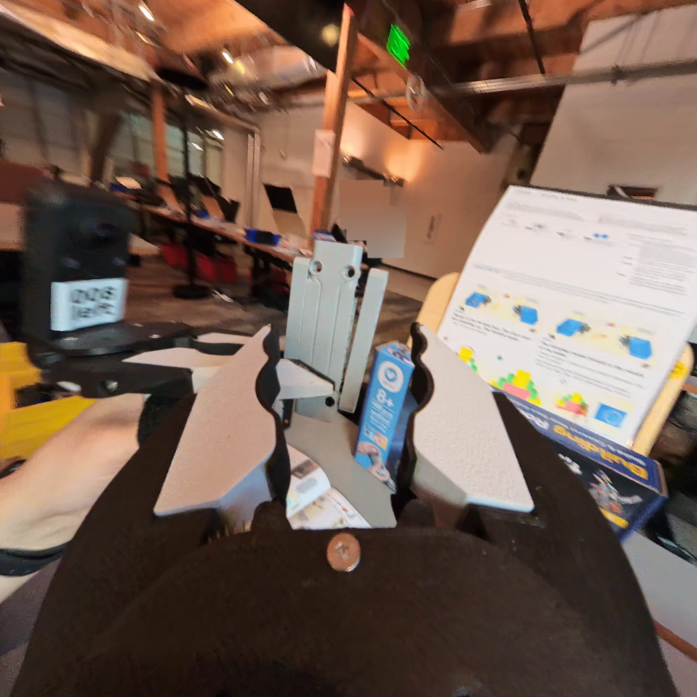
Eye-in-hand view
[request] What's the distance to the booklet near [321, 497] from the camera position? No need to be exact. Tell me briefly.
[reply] It's roughly 44 cm from the lens.
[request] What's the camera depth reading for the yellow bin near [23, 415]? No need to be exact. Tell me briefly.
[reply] Approximately 37 cm.
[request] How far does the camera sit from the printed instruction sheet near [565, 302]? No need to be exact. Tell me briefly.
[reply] The camera is 42 cm from the printed instruction sheet near [565, 302].
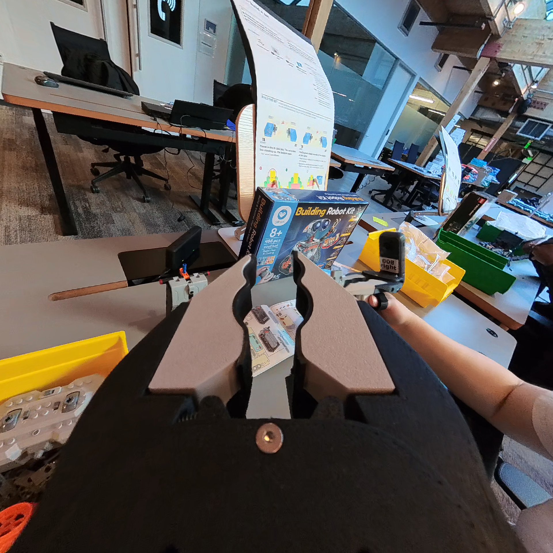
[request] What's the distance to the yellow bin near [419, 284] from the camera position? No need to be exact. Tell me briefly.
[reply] It's roughly 71 cm from the lens.
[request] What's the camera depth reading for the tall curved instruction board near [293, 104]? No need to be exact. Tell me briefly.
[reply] Approximately 52 cm.
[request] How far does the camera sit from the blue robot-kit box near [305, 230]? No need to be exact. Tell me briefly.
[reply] The camera is 53 cm from the blue robot-kit box near [305, 230].
